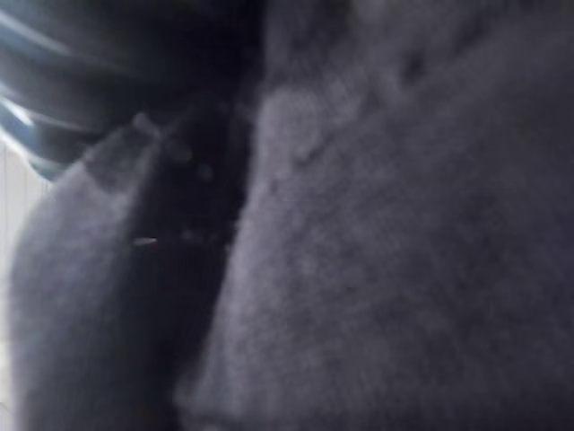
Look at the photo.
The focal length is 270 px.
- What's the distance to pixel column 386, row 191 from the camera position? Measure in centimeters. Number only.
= 4.1
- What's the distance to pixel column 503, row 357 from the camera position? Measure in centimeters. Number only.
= 3.0
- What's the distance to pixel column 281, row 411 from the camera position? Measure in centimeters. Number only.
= 3.9
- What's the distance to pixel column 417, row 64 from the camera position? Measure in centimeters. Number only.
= 4.9
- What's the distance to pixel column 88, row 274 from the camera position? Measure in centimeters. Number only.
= 4.4
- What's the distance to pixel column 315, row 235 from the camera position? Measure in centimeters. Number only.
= 4.2
